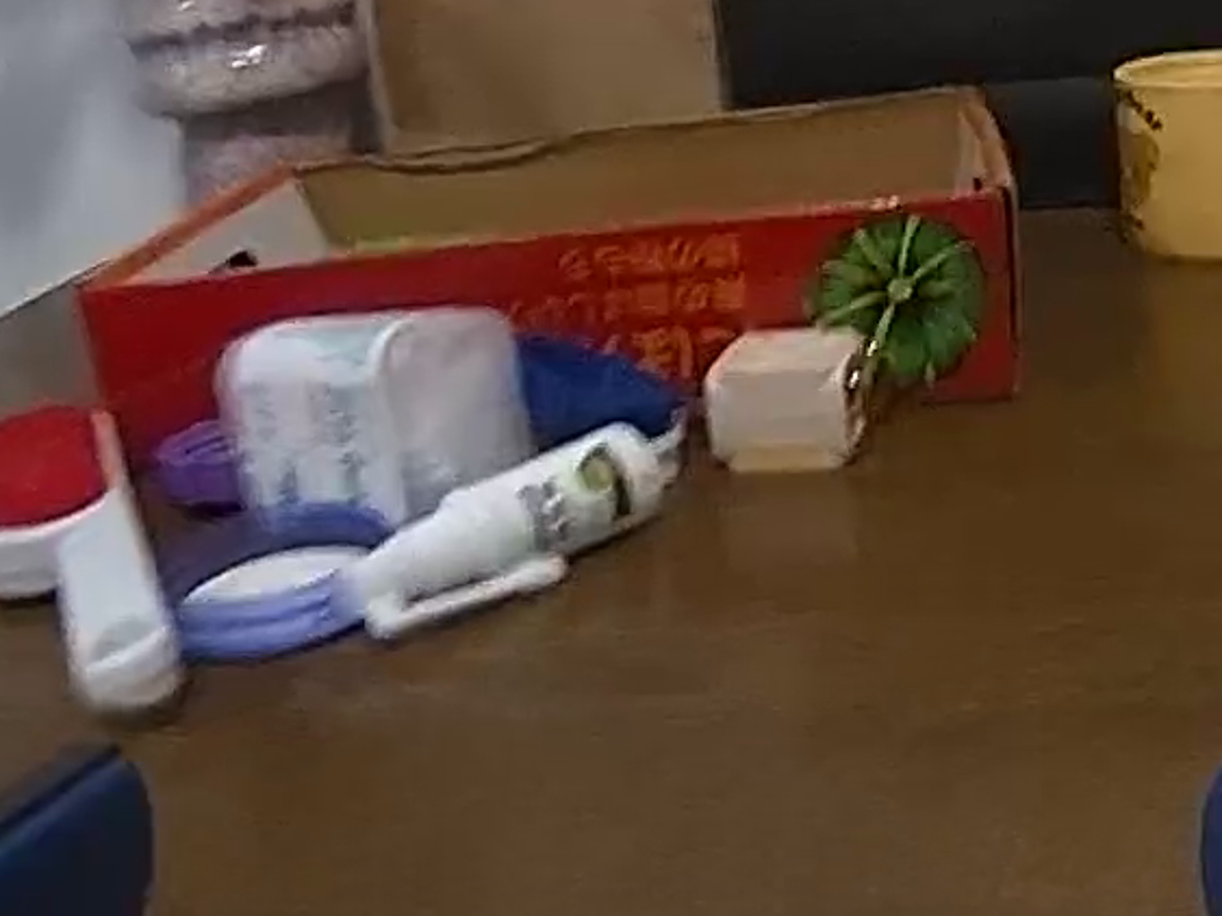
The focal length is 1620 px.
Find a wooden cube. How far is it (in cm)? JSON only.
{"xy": [782, 400], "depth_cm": 48.6}
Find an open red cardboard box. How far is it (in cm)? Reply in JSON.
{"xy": [550, 270], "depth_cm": 52.8}
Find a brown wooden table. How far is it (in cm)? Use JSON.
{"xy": [897, 726], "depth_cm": 34.2}
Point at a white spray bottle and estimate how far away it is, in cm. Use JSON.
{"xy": [517, 530], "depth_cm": 42.6}
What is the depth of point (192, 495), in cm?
51.5
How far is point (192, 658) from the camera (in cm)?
41.6
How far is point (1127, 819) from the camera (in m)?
0.295
